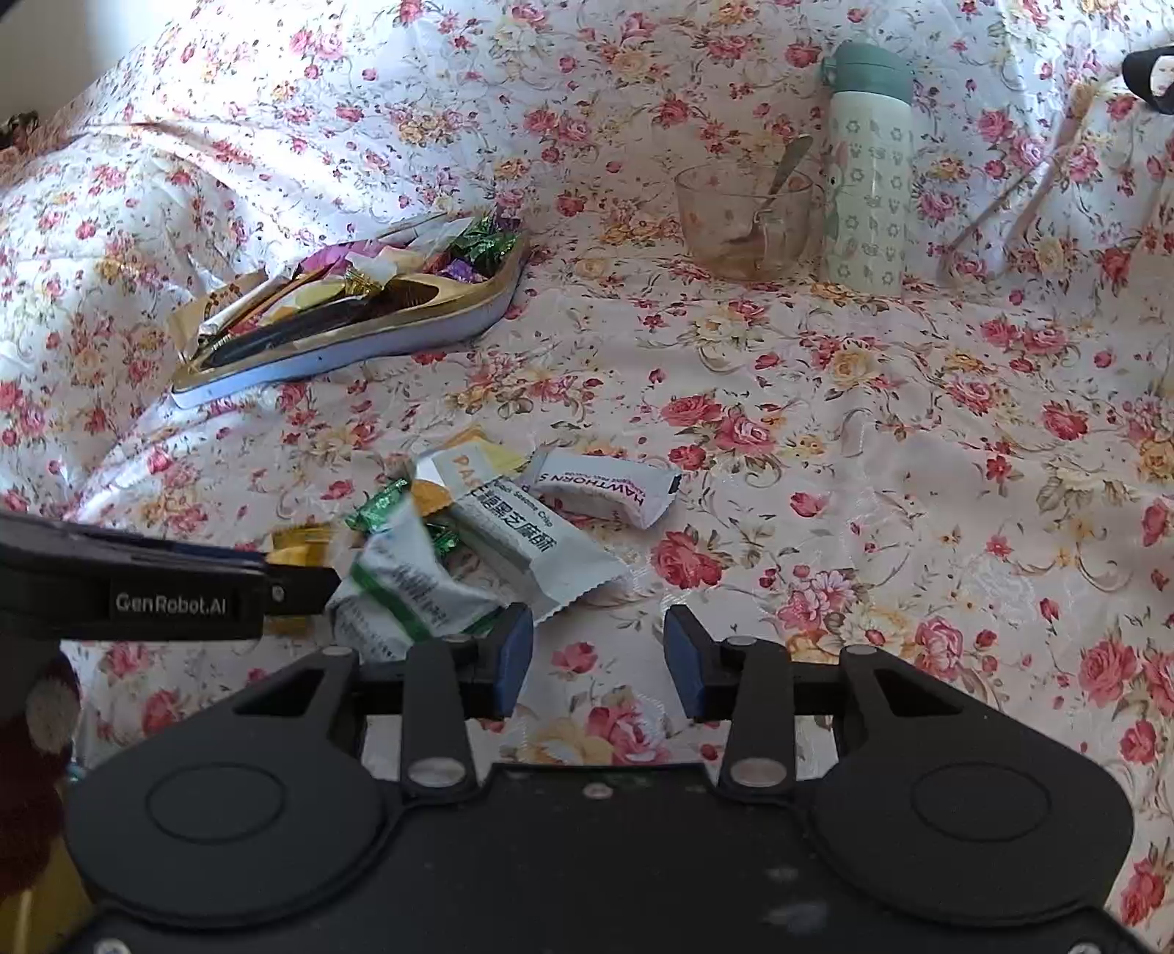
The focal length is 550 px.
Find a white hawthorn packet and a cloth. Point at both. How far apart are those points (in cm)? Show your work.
White hawthorn packet: at (609, 489), depth ≈ 21.3 cm
Cloth: at (880, 440), depth ≈ 22.3 cm
Difference across the image ≈ 12.3 cm
Depth difference = 22.3 − 21.3 = 1.0 cm
Straight-line distance = √(difference across the image² + depth difference²) = √(12.3² + 1.0²) = 12.3 cm
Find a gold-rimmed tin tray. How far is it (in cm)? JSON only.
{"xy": [353, 353], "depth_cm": 33.0}
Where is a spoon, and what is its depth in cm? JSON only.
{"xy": [789, 164], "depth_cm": 27.5}
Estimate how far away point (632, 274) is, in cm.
38.7
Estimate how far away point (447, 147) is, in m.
0.41
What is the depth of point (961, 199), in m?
0.31
